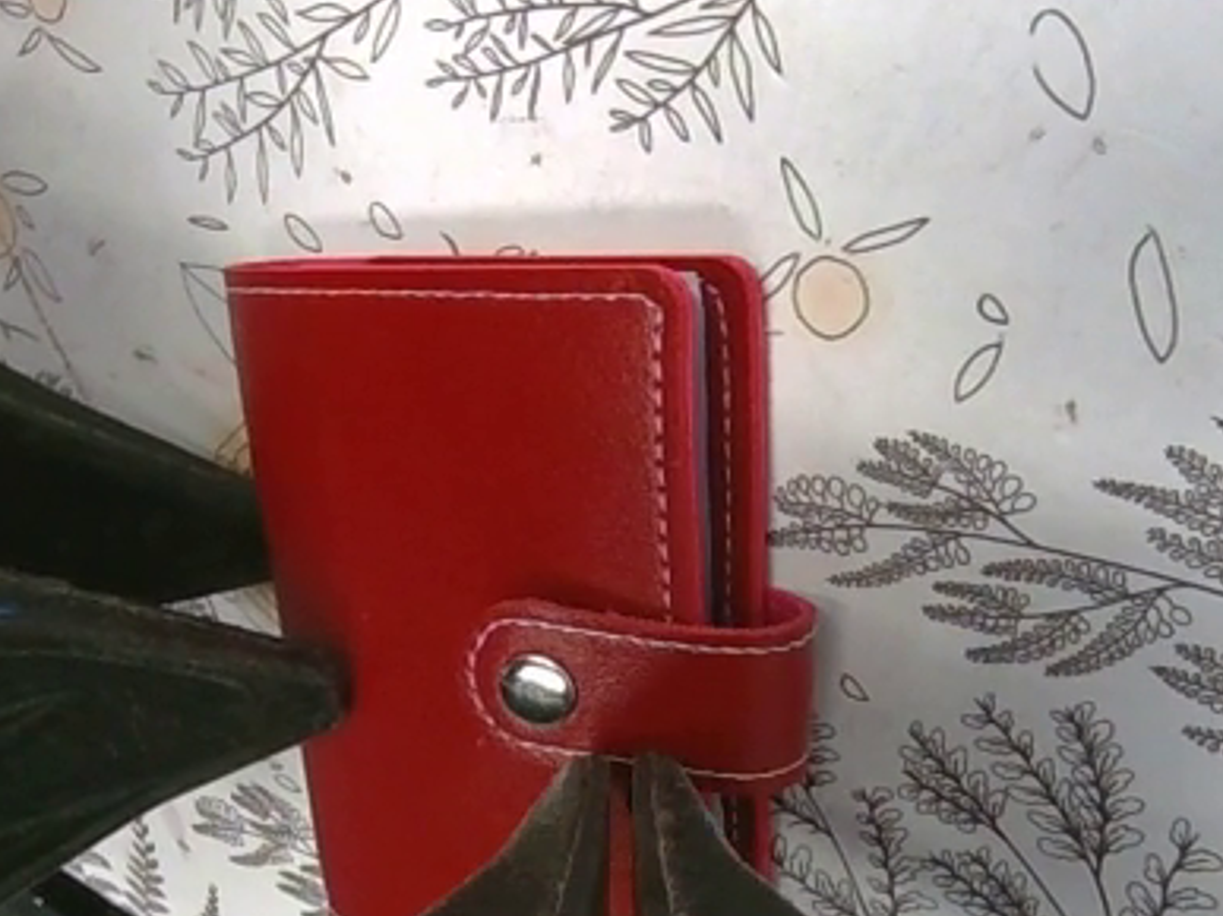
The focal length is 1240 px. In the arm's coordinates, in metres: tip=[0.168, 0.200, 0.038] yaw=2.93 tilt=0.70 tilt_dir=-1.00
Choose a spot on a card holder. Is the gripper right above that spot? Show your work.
Card holder: pixel (513, 450)
Going straight down, the gripper lands at: (635, 772)
Gap right in the picture: about -0.019 m
Gap up in the picture: about 0.038 m
Picture right, in the arm's axes = (cos(yaw), sin(yaw)) = (cos(2.93), sin(2.93)) = (-0.978, 0.210)
Picture up, in the arm's axes = (-sin(yaw), cos(yaw)) = (-0.210, -0.978)
Move = gap right * picture right + gap up * picture up = -0.019 * (-0.978, 0.210) + 0.038 * (-0.210, -0.978) = (0.011, -0.041) m
Goal = tip + move = (0.168, 0.200) + (0.011, -0.041) = (0.179, 0.159) m
Length of the move = sqrt(0.011^2 + (-0.041)^2) = 0.042 m
Lined up (within 0.02 m)? 0.042 >= 0.02, so no
